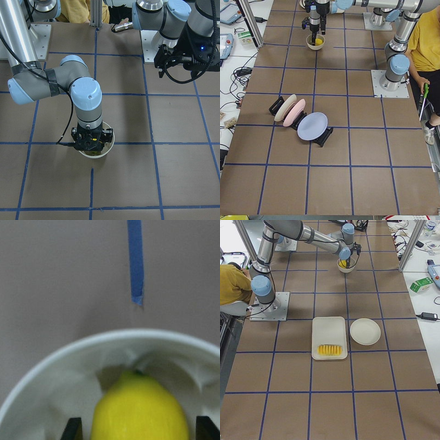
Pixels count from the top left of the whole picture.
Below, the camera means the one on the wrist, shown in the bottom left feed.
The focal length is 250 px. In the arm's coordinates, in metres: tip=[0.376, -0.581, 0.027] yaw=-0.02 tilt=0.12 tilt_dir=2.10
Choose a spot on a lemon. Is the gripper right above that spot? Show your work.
Lemon: pixel (137, 419)
Going straight down, the gripper lands at: (138, 427)
Error right in the picture ≈ 0.000 m
Error up in the picture ≈ 0.015 m
Picture right, in the arm's axes = (cos(yaw), sin(yaw)) = (cos(-0.02), sin(-0.02)) = (1.000, -0.020)
Picture up, in the arm's axes = (-sin(yaw), cos(yaw)) = (0.020, 1.000)
Move = error right · picture right + error up · picture up = 0.000 · (1.000, -0.020) + 0.015 · (0.020, 1.000) = (0.000, 0.015) m
Goal = tip + move = (0.376, -0.581) + (0.000, 0.015) = (0.376, -0.566) m
Distance to move = √(0.000² + 0.015²) = 0.015 m
Lined up (within 0.02 m)? 0.015 < 0.02, so yes
